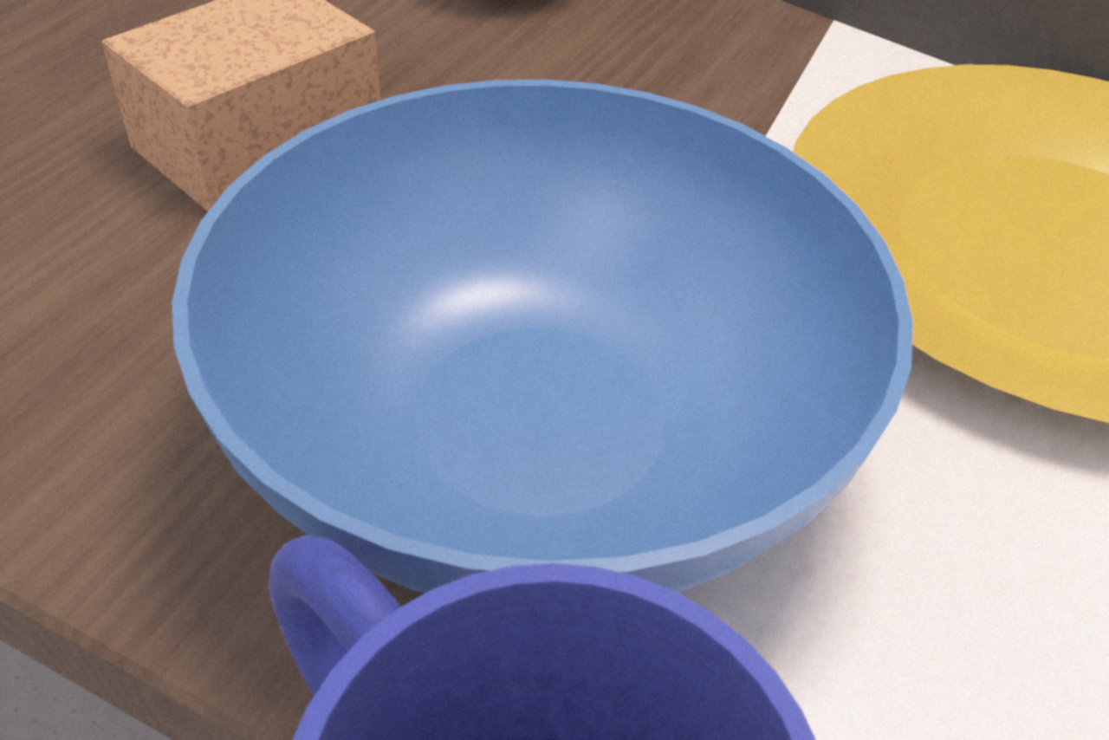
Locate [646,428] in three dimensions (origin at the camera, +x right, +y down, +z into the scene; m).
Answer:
(0.023, 0.015, 0.271)

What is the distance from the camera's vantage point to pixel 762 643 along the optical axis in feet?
0.768

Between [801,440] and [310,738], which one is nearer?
[310,738]

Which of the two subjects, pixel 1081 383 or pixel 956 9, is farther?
pixel 956 9

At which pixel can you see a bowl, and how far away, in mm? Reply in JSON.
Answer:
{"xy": [541, 334], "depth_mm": 293}

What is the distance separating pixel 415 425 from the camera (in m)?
0.268

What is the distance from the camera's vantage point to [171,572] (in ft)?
0.789

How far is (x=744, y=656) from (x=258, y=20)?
0.878ft

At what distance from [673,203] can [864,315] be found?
6.9cm

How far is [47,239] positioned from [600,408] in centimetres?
17.3

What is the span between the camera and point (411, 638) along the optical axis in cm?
14.7

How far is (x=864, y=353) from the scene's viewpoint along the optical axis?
245 millimetres

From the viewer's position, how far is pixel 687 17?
0.429 m

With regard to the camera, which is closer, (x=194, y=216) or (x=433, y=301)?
(x=433, y=301)

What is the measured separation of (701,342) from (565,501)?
0.062m

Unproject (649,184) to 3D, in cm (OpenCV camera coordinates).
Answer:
(2.6, -5.1, 29.9)

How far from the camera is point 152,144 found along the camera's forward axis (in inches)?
13.22

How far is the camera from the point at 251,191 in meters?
0.258
